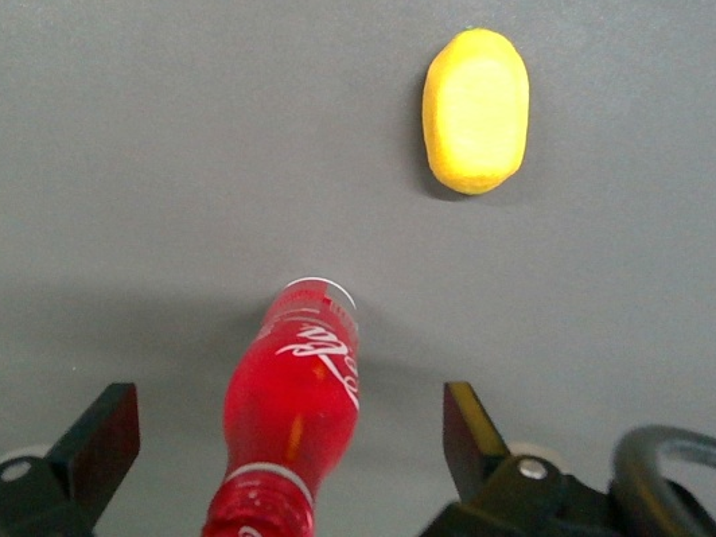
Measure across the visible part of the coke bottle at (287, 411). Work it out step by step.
Actual span ≈ 4.7 cm
Edge pixels: (224, 401), (355, 423)
Span in the image = √((355 - 224)² + (423 - 401)²) = 133 px
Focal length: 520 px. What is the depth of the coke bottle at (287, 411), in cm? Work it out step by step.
Depth = focal length × actual span / span in the image = 520 × 4.7 / 133 = 18.4 cm
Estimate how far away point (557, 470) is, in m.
0.095
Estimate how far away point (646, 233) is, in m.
0.291
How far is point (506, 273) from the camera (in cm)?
29.8
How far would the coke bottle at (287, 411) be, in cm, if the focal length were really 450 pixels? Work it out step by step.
Depth = focal length × actual span / span in the image = 450 × 4.7 / 133 = 15.9 cm
